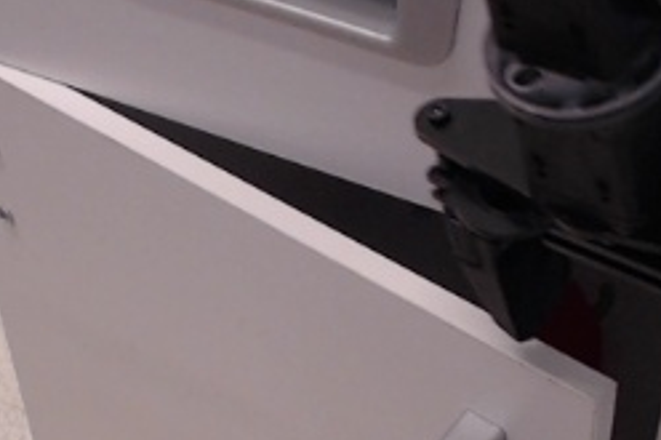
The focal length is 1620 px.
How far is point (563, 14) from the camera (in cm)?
30.4
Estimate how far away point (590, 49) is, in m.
0.31
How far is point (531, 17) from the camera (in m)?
0.31
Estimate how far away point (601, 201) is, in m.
0.35
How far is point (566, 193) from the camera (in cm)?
35.3
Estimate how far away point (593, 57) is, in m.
0.31
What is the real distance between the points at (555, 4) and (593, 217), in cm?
6.4
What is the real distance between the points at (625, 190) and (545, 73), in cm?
3.3
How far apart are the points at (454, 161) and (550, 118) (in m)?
0.08
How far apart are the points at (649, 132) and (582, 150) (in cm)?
1.4
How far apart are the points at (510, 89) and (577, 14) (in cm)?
2.6
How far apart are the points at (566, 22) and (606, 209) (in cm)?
5.5
